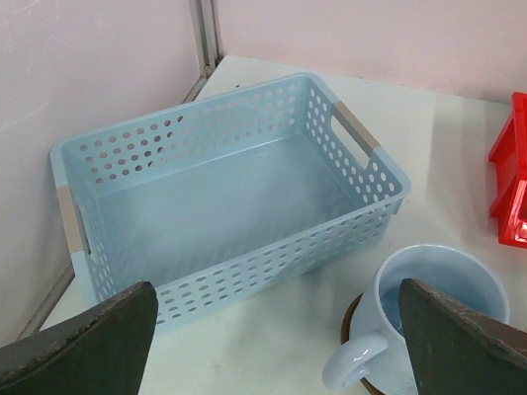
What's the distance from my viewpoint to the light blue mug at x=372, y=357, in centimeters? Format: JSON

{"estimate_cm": 31}

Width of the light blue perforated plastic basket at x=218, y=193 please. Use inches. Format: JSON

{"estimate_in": 12}

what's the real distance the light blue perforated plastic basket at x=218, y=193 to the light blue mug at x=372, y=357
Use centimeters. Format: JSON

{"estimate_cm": 27}

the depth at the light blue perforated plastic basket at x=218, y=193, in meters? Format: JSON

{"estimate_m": 0.49}

